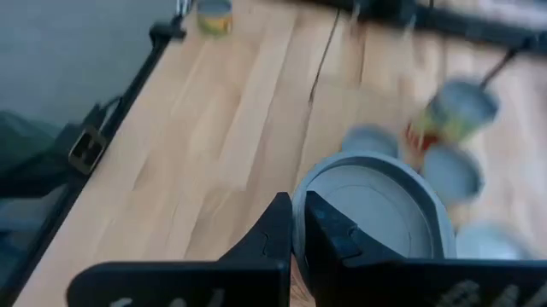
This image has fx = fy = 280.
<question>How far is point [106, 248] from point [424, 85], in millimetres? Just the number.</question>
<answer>539</answer>
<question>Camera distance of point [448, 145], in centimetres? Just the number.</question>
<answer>32.4</answer>
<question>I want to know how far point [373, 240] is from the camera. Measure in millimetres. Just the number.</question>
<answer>67</answer>
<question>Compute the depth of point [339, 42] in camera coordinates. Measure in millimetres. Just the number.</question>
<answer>516</answer>
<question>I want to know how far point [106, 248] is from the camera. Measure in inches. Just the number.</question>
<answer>12.4</answer>
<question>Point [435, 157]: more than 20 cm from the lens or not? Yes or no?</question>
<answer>yes</answer>
